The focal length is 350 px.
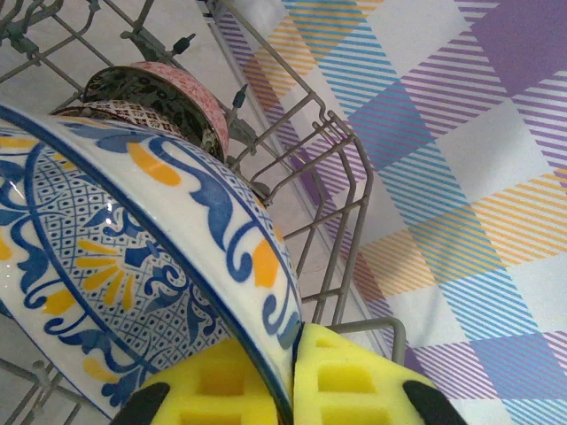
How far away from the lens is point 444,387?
0.52 m

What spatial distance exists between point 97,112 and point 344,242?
410 millimetres

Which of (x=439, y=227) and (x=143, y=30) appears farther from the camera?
(x=439, y=227)

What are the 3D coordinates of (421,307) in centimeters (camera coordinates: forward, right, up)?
(50.1, 20.5, -13.6)

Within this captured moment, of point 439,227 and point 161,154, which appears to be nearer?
point 161,154

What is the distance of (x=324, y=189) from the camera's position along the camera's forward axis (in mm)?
547

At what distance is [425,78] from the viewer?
40.7cm

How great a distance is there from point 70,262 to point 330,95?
43.5 centimetres

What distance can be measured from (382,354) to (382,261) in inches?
5.22

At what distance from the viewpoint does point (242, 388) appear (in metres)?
0.07

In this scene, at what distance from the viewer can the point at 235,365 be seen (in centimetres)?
7.0

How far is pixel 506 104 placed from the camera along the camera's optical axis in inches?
14.35

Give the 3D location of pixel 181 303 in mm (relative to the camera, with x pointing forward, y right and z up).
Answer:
(140, -40, -36)

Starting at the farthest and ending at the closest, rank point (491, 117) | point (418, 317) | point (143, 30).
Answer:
point (418, 317)
point (491, 117)
point (143, 30)

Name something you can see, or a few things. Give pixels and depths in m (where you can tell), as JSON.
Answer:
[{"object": "blue-and-orange bowl", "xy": [134, 266], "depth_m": 0.141}, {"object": "dish rack", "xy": [345, 177]}]

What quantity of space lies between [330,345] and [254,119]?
0.46m

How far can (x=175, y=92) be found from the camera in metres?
0.23

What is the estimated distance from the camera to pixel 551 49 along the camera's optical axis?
0.33 m
